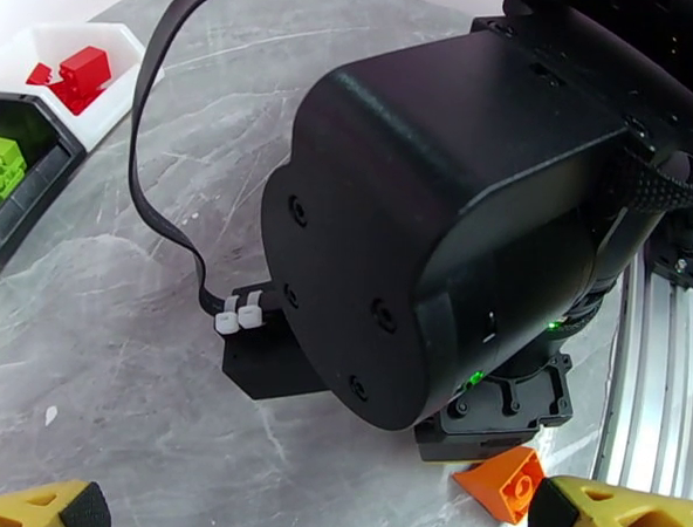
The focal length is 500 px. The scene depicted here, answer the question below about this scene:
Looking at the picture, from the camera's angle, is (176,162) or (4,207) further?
(176,162)

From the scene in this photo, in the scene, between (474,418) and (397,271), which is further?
(474,418)

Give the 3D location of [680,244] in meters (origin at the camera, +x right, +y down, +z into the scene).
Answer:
(0.305, -0.019, 0.363)

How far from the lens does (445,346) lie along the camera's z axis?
0.248 feet

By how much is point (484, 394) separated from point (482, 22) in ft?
0.443

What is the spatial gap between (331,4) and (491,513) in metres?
0.600

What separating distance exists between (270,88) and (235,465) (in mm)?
347

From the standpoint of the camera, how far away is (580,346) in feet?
1.014

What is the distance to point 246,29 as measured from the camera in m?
0.525

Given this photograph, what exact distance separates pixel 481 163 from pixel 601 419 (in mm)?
286

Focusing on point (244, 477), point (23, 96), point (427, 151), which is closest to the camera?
point (427, 151)

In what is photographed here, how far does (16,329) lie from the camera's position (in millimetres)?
278

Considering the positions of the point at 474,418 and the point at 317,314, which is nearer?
the point at 317,314

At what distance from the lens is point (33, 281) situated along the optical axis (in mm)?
301

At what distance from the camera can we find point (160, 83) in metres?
0.448

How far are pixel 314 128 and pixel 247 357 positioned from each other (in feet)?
0.432

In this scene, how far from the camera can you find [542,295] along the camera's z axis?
3.47 inches

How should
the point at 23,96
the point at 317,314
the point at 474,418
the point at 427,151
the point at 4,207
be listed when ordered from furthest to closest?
1. the point at 23,96
2. the point at 4,207
3. the point at 474,418
4. the point at 317,314
5. the point at 427,151

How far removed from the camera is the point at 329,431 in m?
0.265

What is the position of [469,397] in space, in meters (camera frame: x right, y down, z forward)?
(0.048, 0.051, 0.178)

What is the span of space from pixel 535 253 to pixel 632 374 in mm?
284

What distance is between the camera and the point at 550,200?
7.6 centimetres

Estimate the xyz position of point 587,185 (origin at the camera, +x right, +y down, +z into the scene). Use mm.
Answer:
(44, -14, 81)
